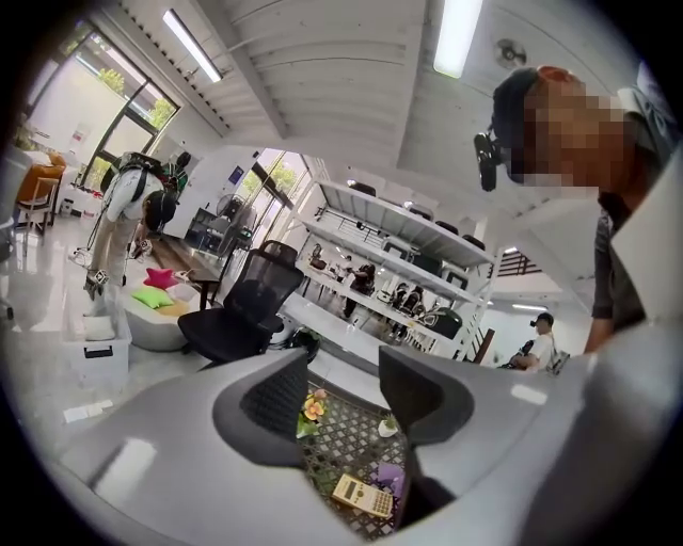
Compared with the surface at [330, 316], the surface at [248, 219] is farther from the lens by 2.30 m.
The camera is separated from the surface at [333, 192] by 1.59 m.
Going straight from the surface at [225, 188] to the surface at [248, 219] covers 1.07 m.
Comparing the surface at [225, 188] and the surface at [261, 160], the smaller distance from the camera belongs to the surface at [225, 188].
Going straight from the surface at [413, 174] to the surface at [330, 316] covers 2.10 m.
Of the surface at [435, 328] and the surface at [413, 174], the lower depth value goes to the surface at [435, 328].
